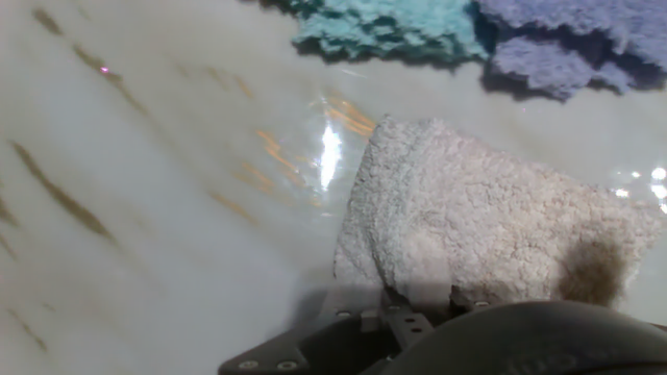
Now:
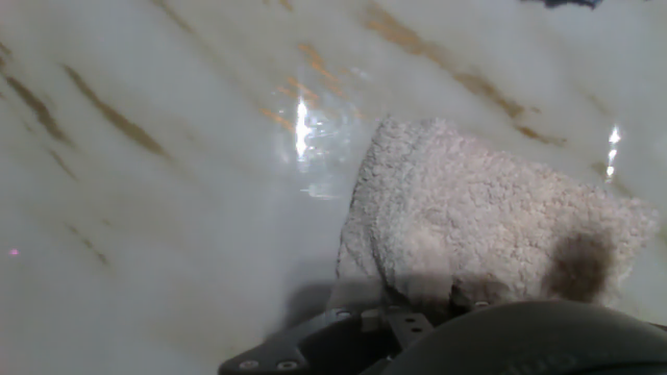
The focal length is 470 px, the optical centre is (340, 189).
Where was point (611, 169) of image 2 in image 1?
hidden
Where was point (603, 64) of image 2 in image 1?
[574, 160]
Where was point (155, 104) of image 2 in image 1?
[106, 187]
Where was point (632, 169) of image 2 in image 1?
hidden
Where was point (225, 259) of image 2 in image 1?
[169, 353]
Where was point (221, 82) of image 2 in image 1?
[176, 166]
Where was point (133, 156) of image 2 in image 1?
[80, 240]
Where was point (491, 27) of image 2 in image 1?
[458, 119]
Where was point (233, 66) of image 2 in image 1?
[190, 149]
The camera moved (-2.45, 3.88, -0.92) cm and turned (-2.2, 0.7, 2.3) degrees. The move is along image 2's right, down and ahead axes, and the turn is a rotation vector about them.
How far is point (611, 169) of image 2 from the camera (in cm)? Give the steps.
In image 1: hidden, so can't triangulate
Estimated depth ≈ 25.7 cm
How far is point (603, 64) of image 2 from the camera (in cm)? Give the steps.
In image 1: (574, 160)
Lens distortion: small
Without the rotation = (574, 160) rotated by (2.2, -0.7, -2.3) degrees = (566, 133)
Shift in y = 133 - 64 = 69 px
Pixels from centre = 133 - 189 = -56 px
Depth = (focal length * move down - pixels from centre * move ahead) / shift = (470 * 3.88 - (-56) * (-0.92)) / 69 = (1823.6 - 51.52) / 69 = 1772.08 / 69 = 25.7 cm
